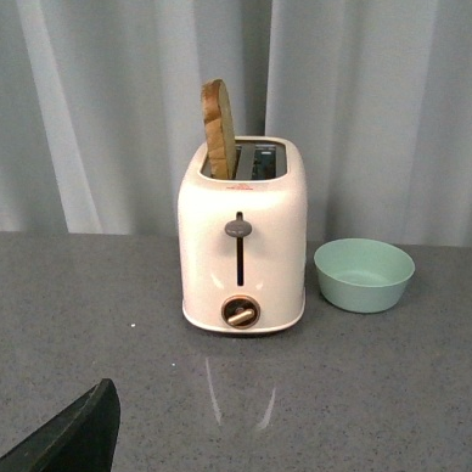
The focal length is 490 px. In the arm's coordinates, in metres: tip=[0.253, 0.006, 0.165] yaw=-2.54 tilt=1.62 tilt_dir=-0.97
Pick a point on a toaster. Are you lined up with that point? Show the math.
Toaster: at (241, 236)
Spot straight below the gripper: below the image
Error right in the image: about -0.027 m
Error up in the image: about 0.329 m
Image right, in the arm's axes = (cos(yaw), sin(yaw)) = (cos(-2.54), sin(-2.54)) = (-0.824, -0.566)
Image up, in the arm's axes = (-sin(yaw), cos(yaw)) = (0.566, -0.824)
Move = error right * image right + error up * image up = -0.027 * (-0.824, -0.566) + 0.329 * (0.566, -0.824) = (0.208, -0.256) m
Goal = tip + move = (0.253, 0.006) + (0.208, -0.256) = (0.461, -0.250) m
Length of the move = sqrt(0.208^2 + (-0.256)^2) = 0.330 m
Lined up (within 0.02 m)? 0.330 >= 0.02, so no
